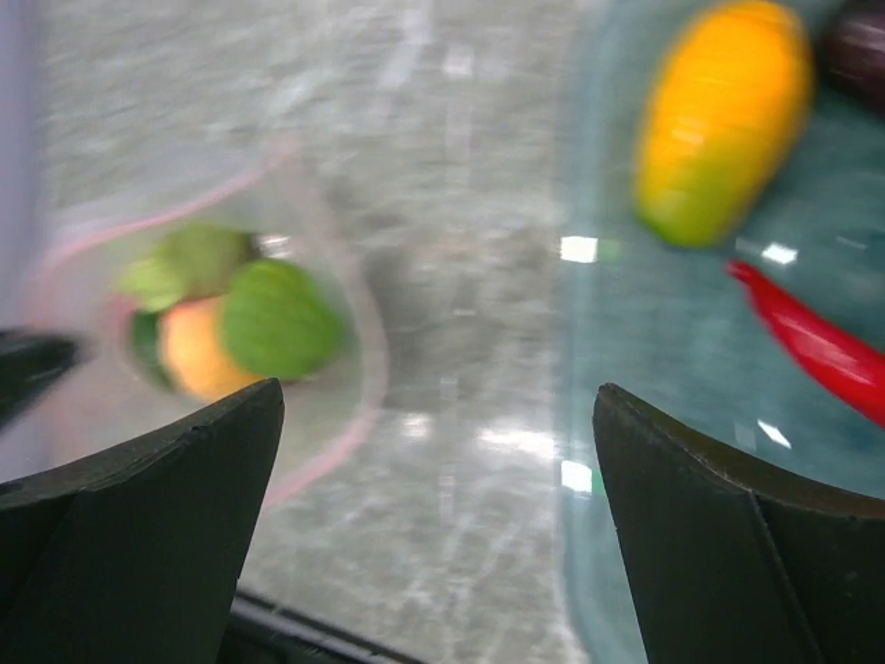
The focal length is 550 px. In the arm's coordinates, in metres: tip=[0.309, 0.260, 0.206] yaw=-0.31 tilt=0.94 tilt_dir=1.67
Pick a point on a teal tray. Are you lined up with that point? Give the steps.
Teal tray: pixel (661, 325)
Where the gripper would land if lowered straight down: (604, 348)
Gap right in the picture ≈ 0.032 m
Gap up in the picture ≈ 0.014 m
Picture right, in the arm's axes = (cos(yaw), sin(yaw)) = (cos(-0.31), sin(-0.31)) = (0.952, -0.305)
Picture up, in the arm's axes = (-sin(yaw), cos(yaw)) = (0.305, 0.952)
Move = gap right × picture right + gap up × picture up = 0.032 × (0.952, -0.305) + 0.014 × (0.305, 0.952) = (0.035, 0.004) m
New position = tip + move = (0.309, 0.260) + (0.035, 0.004) = (0.344, 0.264) m
Distance to move = √(0.035² + 0.004²) = 0.035 m
Lined up (within 0.02 m)? 0.035 ≥ 0.02, so no
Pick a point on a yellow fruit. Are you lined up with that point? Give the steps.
Yellow fruit: pixel (729, 103)
Where the gripper would land if lowered straight down: (604, 348)
Gap right in the picture ≈ 0.067 m
Gap up in the picture ≈ 0.113 m
Picture right, in the arm's axes = (cos(yaw), sin(yaw)) = (cos(-0.31), sin(-0.31)) = (0.952, -0.305)
Picture up, in the arm's axes = (-sin(yaw), cos(yaw)) = (0.305, 0.952)
Move = gap right × picture right + gap up × picture up = 0.067 × (0.952, -0.305) + 0.113 × (0.305, 0.952) = (0.098, 0.087) m
New position = tip + move = (0.309, 0.260) + (0.098, 0.087) = (0.407, 0.347) m
Distance to move = √(0.098² + 0.087²) = 0.131 m
Lined up (within 0.02 m)? 0.131 ≥ 0.02, so no
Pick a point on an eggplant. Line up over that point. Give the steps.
Eggplant: pixel (852, 44)
Where the gripper would land if lowered straight down: (604, 348)
Gap right in the picture ≈ 0.111 m
Gap up in the picture ≈ 0.134 m
Picture right, in the arm's axes = (cos(yaw), sin(yaw)) = (cos(-0.31), sin(-0.31)) = (0.952, -0.305)
Picture up, in the arm's axes = (-sin(yaw), cos(yaw)) = (0.305, 0.952)
Move = gap right × picture right + gap up × picture up = 0.111 × (0.952, -0.305) + 0.134 × (0.305, 0.952) = (0.147, 0.094) m
New position = tip + move = (0.309, 0.260) + (0.147, 0.094) = (0.456, 0.354) m
Distance to move = √(0.147² + 0.094²) = 0.174 m
Already lined up (within 0.02 m)? 0.174 ≥ 0.02, so no
